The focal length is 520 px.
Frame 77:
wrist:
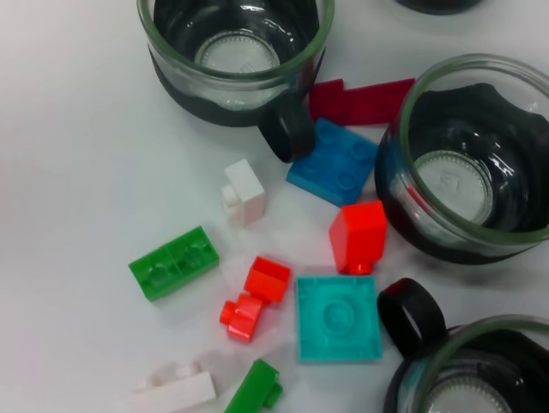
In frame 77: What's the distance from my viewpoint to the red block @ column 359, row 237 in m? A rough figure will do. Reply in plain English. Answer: That's 0.20 metres.
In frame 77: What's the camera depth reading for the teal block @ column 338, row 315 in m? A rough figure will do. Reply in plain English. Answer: About 0.20 metres from the camera.
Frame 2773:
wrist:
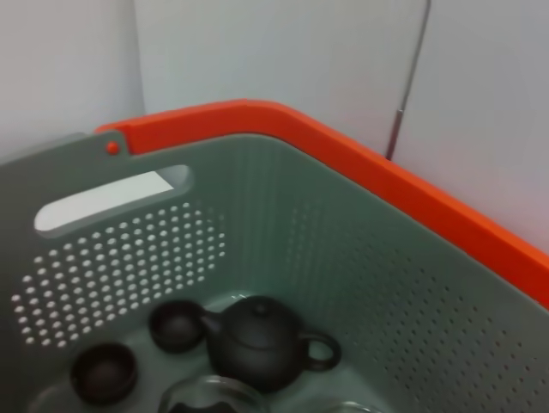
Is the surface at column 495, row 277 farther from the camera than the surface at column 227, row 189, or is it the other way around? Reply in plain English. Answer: The surface at column 227, row 189 is more distant.
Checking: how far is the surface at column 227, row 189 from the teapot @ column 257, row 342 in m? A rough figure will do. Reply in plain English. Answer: Around 0.12 metres.
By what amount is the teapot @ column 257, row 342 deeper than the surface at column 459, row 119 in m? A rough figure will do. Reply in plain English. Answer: Estimated 0.07 metres.
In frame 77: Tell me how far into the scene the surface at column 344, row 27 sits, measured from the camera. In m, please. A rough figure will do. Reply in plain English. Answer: It's about 0.26 metres away.
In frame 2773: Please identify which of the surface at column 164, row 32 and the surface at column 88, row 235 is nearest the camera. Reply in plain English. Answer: Should be the surface at column 88, row 235.
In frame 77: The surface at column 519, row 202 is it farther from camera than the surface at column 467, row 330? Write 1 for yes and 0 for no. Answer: 1
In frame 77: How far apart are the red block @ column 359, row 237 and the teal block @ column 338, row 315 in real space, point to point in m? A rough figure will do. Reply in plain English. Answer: Around 0.03 metres, point to point.
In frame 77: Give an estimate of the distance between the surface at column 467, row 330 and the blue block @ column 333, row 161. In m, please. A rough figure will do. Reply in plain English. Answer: ~0.09 metres
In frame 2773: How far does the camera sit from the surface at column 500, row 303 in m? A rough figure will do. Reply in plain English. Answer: Somewhere near 0.30 metres.
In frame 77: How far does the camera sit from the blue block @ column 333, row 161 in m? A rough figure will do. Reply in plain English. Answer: Roughly 0.23 metres.
